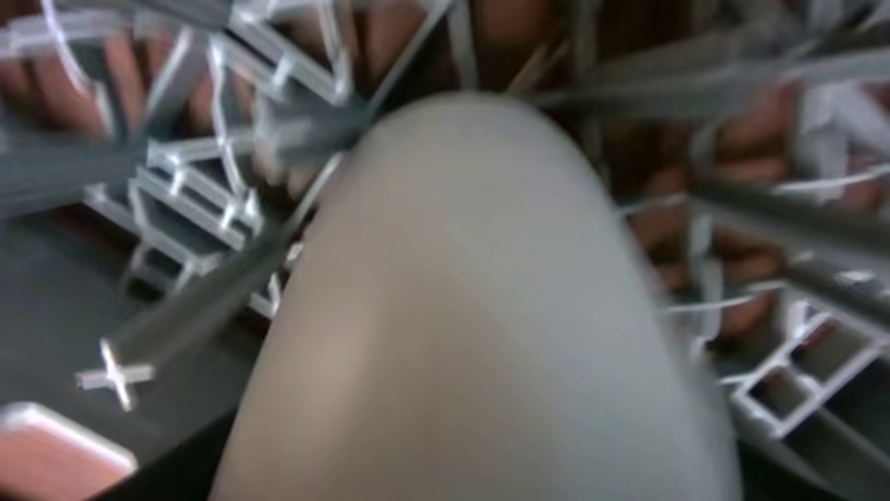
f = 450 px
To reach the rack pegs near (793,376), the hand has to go right.
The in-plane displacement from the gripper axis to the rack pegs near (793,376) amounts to 139 mm right and 52 mm down.
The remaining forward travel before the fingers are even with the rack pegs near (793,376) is 68 mm.
